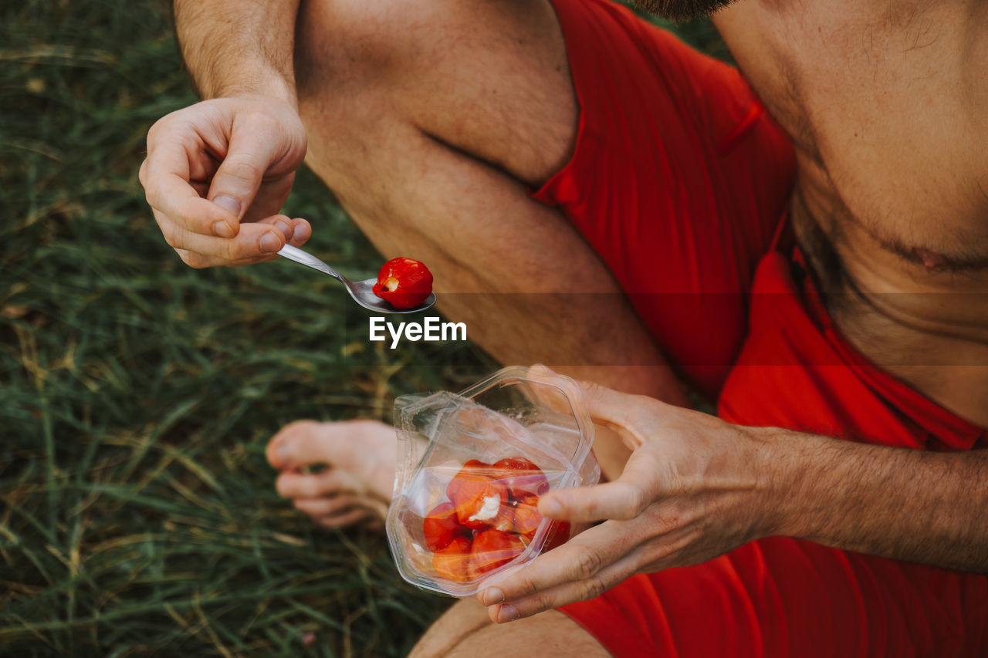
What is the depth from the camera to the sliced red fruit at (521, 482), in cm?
88.3
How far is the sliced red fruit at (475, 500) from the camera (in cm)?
87.8
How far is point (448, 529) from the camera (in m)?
0.888
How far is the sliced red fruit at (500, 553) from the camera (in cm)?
87.2
